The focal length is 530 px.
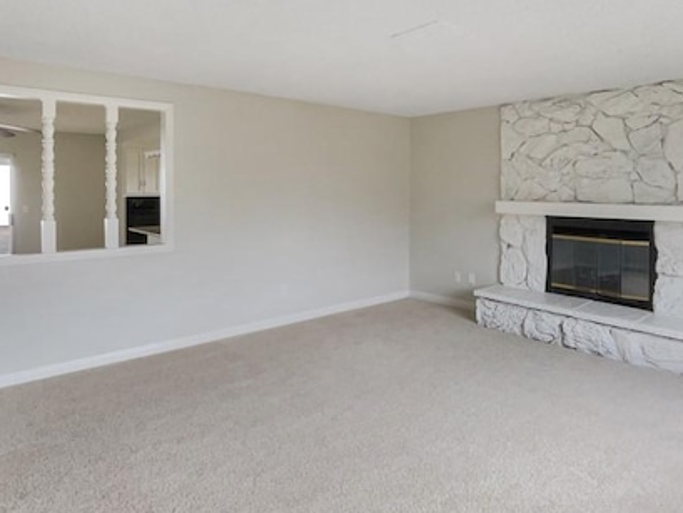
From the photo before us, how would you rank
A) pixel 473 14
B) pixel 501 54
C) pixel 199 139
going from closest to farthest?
pixel 473 14 < pixel 501 54 < pixel 199 139

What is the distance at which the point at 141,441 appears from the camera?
2884mm

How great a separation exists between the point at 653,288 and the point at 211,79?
13.7 ft

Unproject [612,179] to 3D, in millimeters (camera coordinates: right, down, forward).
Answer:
(2473, -695, 4972)

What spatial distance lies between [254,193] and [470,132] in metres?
2.60

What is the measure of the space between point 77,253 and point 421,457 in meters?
3.07

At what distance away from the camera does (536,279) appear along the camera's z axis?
5.57 m

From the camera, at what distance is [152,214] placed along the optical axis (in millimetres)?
7337

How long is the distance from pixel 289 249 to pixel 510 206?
2339 millimetres

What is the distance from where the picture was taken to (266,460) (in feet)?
8.87

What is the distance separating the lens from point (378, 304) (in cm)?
646

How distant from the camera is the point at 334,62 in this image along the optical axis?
3964 mm

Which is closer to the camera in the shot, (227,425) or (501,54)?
(227,425)

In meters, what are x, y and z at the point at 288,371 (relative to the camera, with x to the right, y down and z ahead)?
(-0.42, 0.90, 4.09)

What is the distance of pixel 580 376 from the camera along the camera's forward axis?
4.00 m

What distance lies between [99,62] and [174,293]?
1934 millimetres

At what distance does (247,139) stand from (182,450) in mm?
3228

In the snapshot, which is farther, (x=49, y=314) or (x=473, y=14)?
(x=49, y=314)

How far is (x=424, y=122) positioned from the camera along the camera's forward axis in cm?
666

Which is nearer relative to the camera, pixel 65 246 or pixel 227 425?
pixel 227 425

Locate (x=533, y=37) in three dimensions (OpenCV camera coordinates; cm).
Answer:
(117, -133, 334)

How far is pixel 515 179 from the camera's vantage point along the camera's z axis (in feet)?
18.7

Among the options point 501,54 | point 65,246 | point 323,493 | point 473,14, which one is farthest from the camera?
point 65,246
